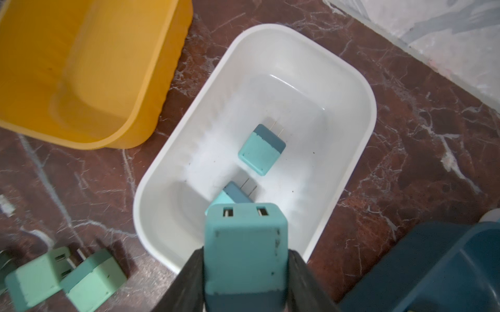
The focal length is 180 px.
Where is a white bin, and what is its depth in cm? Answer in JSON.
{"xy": [351, 81], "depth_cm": 18.5}
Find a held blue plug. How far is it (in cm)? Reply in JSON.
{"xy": [243, 238], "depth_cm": 8.1}
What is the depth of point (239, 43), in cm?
18.0
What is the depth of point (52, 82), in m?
0.223
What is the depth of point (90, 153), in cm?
22.6
